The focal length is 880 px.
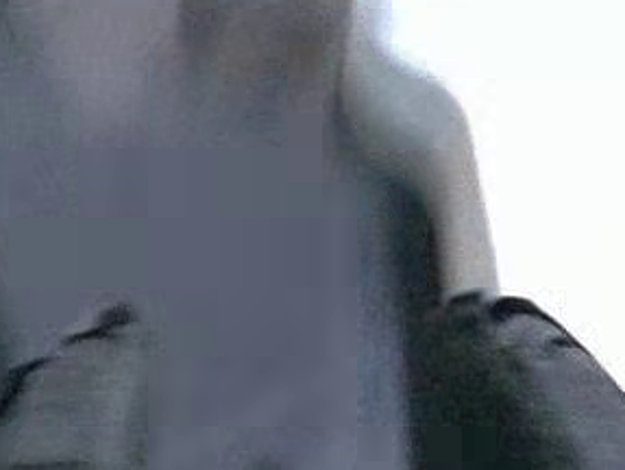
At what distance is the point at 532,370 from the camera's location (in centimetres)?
7.8

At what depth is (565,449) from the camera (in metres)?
0.07

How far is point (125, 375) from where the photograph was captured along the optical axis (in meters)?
0.08

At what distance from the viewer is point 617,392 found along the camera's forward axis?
0.250ft

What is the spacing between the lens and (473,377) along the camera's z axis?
0.09 m

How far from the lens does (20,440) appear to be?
6.7 cm
